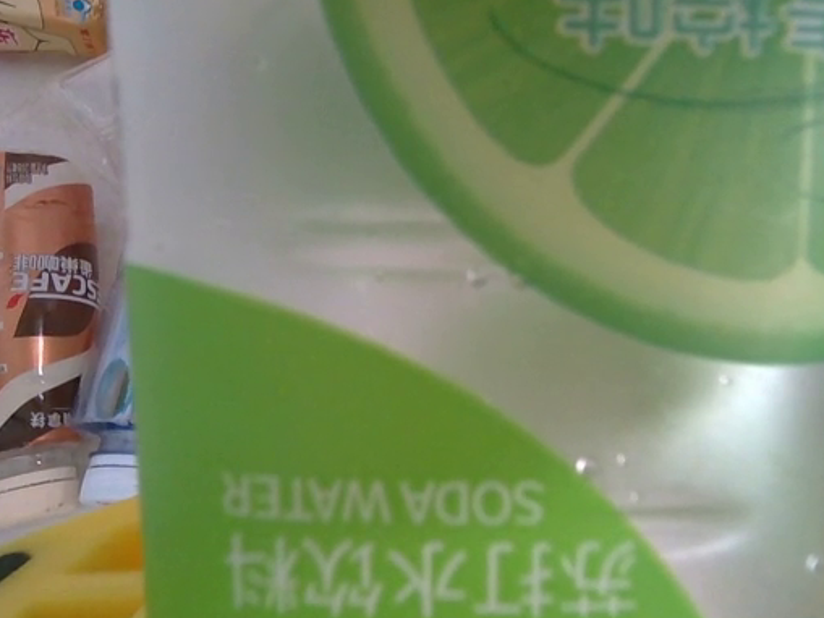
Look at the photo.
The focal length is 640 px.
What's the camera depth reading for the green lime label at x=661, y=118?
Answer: 0.051 metres
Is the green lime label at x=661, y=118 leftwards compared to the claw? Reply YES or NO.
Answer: NO
